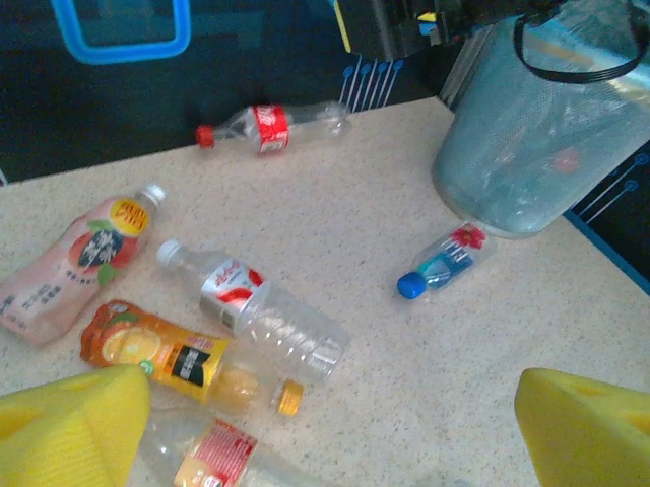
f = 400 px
The lateral correction needed for the orange bottle at (178,355) is to the left.
Compared with the fingertips, the white-capped bottle at (259,309) sits off to the side by 7.1 cm to the left.
The axial distance from the jaws to the white-capped bottle at (259,309) is 25.0 cm.
Counting only the direction the gripper points, the orange bottle at (178,355) is ahead of the jaw tips by 19.6 cm.
